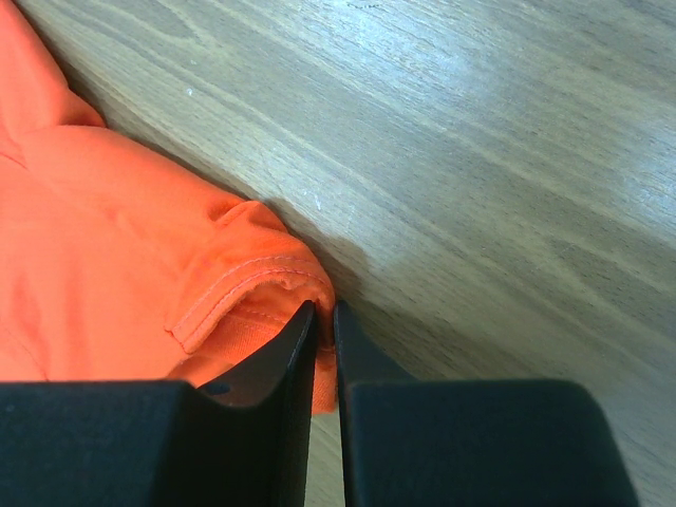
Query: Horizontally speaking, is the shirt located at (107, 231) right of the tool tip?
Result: Nope.
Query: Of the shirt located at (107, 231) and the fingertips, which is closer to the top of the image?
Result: The shirt located at (107, 231).
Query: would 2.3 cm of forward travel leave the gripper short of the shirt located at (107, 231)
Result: Yep.
